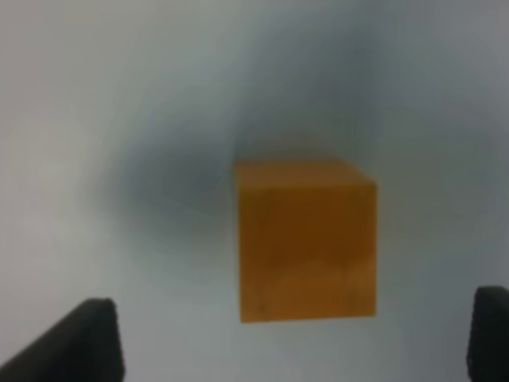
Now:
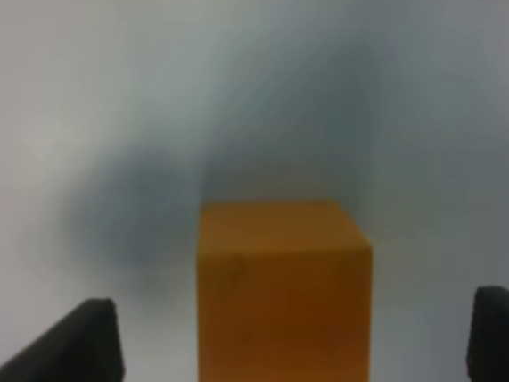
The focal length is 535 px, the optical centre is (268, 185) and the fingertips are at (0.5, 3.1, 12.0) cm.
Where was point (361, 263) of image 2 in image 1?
[368, 197]
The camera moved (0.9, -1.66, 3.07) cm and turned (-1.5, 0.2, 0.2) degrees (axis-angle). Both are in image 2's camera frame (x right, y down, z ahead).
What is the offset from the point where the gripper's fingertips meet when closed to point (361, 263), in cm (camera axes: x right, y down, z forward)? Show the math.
In image 1: (368, 197)
Lens distortion: small
Without the rotation = (368, 197) rotated by (1.5, -0.2, -0.2) degrees = (366, 183)
Parallax in y = 183 - 263 = -80 px
Pixels from centre = 183 - 185 = -2 px
Depth = (focal length × move down - pixels from centre × move ahead) / parallax = (535 × (-1.66) - (-2) × 3.07) / (-80) = (-888.1 - (-6.14)) / (-80) = -881.96 / (-80) = 11.0 cm
Right of the camera = (x - centre x) × depth / focal length = (361 - 268) × 11.0 / 535 = 1.9 cm
Down from the camera = (y - centre y) × depth / focal length = (263 - 185) × 11.0 / 535 = 1.6 cm
From the fingertips = (right, down, depth) - fingertips = (1.9, 1.6, 11.0) - (0.5, 3.1, 12.0) = (1.4, -1.5, -1.0) cm
Between the fingers? maybe
